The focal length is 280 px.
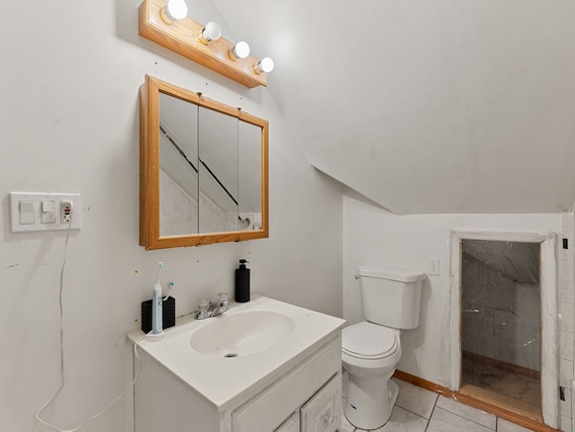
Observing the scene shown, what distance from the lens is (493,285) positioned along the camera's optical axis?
1773 millimetres

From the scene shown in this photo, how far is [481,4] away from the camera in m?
0.98

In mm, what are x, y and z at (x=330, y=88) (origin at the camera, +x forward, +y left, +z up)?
(1442, -222, 649)

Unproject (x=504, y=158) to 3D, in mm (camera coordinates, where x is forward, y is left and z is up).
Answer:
(1380, -1063, 282)

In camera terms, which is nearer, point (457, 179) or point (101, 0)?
point (101, 0)

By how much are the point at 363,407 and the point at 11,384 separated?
1.55 m

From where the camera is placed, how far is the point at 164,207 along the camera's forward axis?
1050 millimetres

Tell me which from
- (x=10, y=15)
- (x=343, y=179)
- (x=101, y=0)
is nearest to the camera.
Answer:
(x=10, y=15)

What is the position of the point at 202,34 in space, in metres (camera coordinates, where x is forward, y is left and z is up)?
(1.12, 0.34, 0.72)

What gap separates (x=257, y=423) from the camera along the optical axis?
2.49ft

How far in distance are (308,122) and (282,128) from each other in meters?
0.16

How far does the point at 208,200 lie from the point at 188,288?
14.9 inches

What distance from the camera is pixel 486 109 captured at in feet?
4.04

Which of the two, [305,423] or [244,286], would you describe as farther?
[244,286]

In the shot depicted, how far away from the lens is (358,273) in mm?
2081

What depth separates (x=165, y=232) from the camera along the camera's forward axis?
3.43ft

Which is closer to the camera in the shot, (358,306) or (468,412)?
(468,412)

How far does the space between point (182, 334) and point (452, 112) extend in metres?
1.47

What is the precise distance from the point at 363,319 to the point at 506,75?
168 cm

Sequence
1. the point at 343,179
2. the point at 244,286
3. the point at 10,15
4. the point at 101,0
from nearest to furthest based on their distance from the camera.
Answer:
1. the point at 10,15
2. the point at 101,0
3. the point at 244,286
4. the point at 343,179

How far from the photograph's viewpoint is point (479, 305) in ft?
5.94

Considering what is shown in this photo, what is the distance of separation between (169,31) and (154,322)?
105 centimetres

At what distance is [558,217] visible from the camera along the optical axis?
4.94 ft
